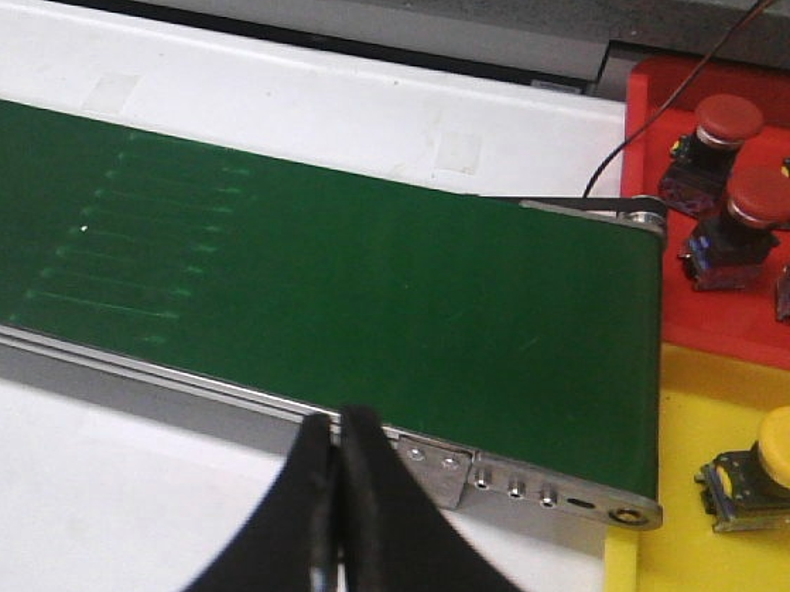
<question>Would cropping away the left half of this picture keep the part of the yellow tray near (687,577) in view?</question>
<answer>Yes.</answer>
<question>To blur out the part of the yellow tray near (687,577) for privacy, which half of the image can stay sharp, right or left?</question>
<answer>Left.</answer>
